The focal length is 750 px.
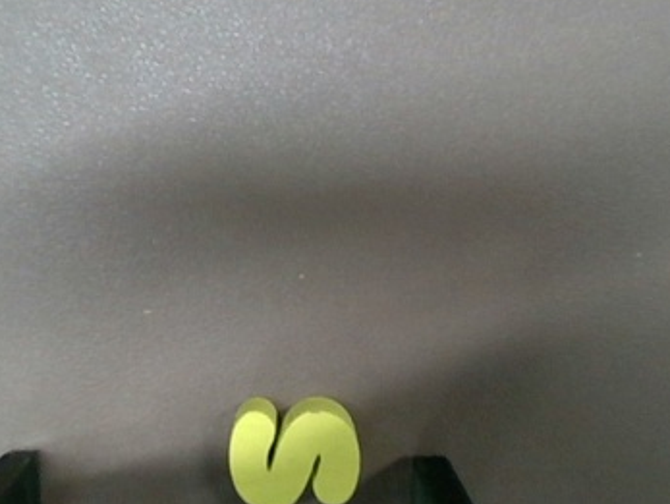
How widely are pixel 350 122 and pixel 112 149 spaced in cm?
4.5

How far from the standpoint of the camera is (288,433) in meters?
0.14

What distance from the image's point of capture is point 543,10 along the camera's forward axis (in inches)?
5.48

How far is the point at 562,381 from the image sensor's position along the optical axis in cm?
15.2

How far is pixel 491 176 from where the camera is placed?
0.472ft

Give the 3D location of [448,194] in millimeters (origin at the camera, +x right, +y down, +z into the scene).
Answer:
(21, -11, 144)

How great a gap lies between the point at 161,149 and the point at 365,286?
0.05 m

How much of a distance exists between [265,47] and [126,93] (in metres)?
0.03

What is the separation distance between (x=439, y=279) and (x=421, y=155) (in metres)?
0.02

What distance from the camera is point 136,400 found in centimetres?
14.7

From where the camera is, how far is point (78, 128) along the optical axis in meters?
0.14

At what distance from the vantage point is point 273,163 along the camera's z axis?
0.14 metres

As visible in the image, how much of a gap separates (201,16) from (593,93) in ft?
0.24

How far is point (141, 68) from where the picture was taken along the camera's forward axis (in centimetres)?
13.6

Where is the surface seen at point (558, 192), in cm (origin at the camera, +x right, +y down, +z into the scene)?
(4.2, -1.2, 14.5)

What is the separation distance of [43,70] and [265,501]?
9.2 centimetres

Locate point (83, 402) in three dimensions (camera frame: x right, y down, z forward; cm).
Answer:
(-4.9, 3.0, 14.6)

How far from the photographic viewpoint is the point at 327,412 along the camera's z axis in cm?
14.4
